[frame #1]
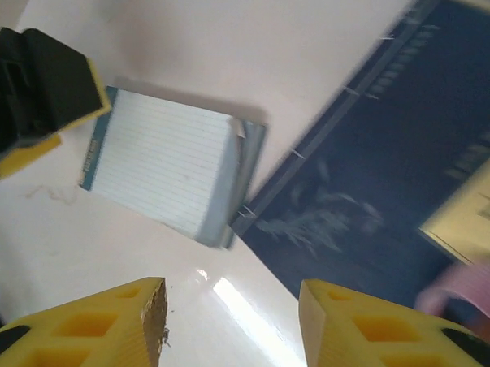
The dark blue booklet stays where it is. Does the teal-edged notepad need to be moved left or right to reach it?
Right.
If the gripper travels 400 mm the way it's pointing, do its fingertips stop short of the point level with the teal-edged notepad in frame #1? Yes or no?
No.
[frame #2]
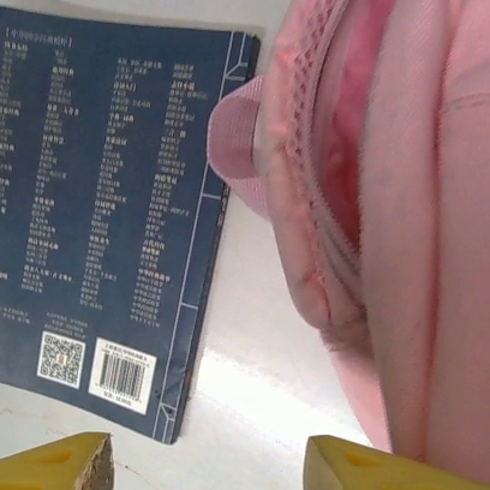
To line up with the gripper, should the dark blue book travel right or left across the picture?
Right.
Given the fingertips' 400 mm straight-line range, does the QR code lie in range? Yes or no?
Yes.
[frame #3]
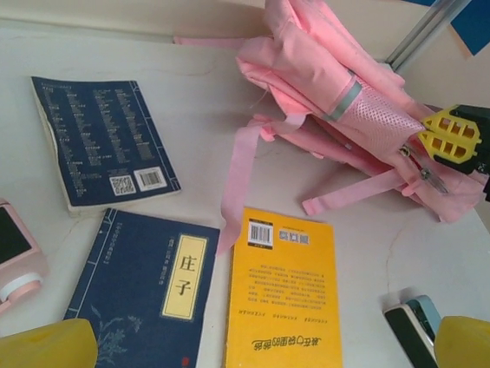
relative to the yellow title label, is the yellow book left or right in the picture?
Right.
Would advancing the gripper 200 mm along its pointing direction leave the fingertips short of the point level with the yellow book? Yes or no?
Yes.
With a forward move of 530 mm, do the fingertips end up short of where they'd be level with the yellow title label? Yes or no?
No.
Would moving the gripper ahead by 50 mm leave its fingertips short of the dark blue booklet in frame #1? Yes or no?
Yes.
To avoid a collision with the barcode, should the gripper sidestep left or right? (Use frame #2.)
Right.
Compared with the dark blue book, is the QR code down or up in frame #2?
Down.
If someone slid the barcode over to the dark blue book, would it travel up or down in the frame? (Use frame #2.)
Up.
